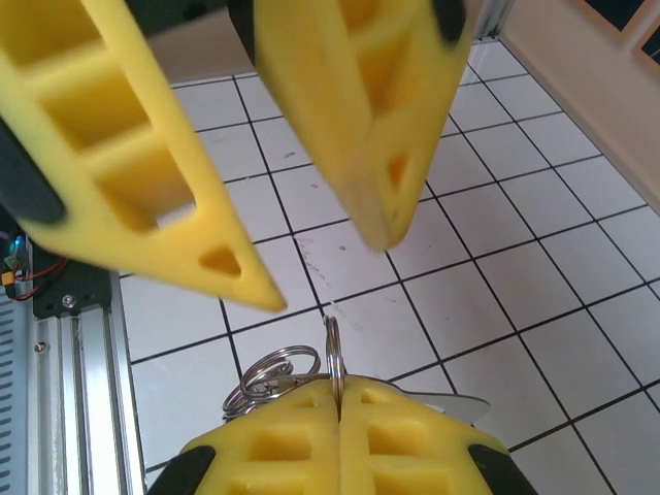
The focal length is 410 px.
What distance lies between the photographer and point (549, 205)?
558mm

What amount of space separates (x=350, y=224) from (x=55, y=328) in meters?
0.338

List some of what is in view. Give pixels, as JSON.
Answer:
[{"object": "keyring", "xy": [333, 351]}]

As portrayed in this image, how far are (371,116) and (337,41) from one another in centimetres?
1.2

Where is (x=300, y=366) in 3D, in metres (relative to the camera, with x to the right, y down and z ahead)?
(-0.030, 0.117, 0.415)

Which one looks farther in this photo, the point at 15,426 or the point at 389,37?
the point at 15,426

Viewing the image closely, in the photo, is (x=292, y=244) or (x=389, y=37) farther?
(x=292, y=244)

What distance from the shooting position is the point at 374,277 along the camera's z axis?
1.557 ft

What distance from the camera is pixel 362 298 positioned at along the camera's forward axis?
459mm

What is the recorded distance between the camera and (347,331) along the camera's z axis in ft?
1.437

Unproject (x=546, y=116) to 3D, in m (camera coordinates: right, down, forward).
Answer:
(0.353, -0.222, 0.659)

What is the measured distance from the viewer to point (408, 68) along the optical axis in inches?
2.75

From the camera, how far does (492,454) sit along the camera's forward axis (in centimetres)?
6.0

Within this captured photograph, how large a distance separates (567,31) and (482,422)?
2.150 feet

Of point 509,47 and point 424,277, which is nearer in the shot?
point 424,277

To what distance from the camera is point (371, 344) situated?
43.2cm

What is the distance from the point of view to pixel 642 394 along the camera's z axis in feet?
1.419

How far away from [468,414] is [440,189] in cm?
29.0
